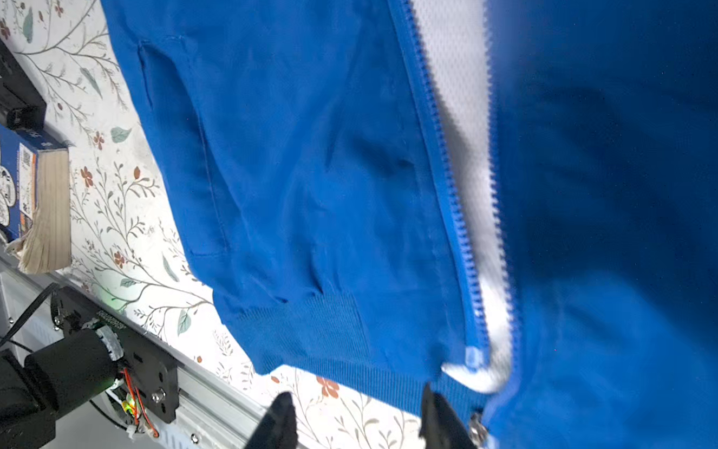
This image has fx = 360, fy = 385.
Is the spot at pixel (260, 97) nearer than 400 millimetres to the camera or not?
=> yep
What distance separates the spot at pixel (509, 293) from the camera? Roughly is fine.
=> That's 150 millimetres.
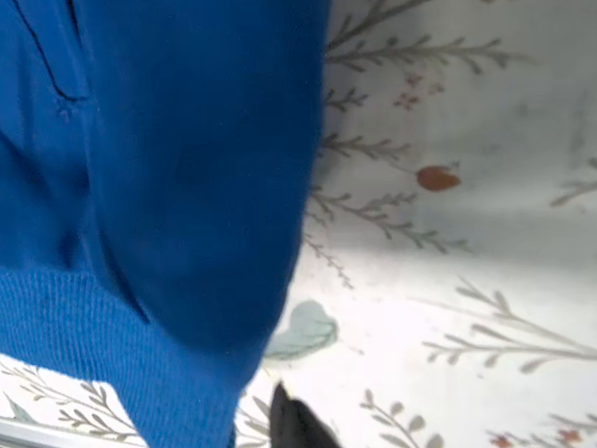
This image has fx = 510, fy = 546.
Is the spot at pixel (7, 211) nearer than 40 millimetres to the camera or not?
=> nope
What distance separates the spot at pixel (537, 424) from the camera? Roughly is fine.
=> That's 145 millimetres.
